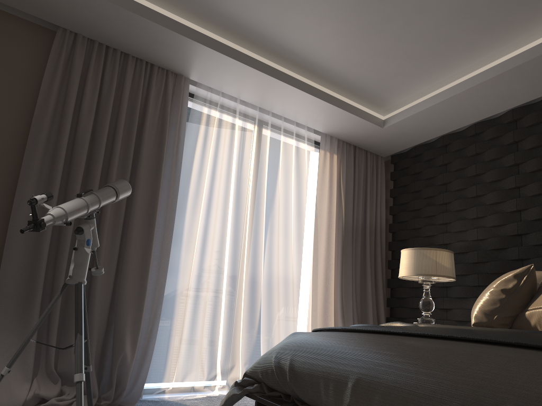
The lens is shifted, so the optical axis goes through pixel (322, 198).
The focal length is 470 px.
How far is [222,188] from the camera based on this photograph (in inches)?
156

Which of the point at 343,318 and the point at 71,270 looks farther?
the point at 343,318

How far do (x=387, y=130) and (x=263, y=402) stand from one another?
10.2ft

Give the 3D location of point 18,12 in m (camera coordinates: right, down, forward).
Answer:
(-2.07, -1.27, 3.18)

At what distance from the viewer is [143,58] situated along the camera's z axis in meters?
3.61

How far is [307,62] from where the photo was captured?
3.85 metres

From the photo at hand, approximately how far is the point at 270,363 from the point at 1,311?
173cm

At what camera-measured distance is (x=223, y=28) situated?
3.47m

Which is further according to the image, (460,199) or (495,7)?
(460,199)

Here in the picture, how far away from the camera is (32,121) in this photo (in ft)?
10.1

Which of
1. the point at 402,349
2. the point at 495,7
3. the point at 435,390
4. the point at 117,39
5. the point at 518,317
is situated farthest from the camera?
the point at 117,39

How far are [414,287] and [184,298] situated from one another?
227 centimetres

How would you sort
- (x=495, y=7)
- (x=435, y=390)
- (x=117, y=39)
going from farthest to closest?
(x=117, y=39), (x=495, y=7), (x=435, y=390)

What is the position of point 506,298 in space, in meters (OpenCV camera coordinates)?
(0.99, 0.54, 2.50)

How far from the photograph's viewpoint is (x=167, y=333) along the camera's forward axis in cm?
347

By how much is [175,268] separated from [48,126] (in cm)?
133

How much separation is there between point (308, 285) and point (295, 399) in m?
2.37

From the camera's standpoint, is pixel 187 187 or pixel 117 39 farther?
pixel 187 187

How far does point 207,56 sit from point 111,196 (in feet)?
4.48

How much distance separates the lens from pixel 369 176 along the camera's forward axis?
516 centimetres

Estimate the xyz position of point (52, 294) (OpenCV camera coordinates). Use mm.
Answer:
(-1706, 609, 2940)

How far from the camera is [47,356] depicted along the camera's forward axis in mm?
2848

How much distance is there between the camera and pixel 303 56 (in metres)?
3.76
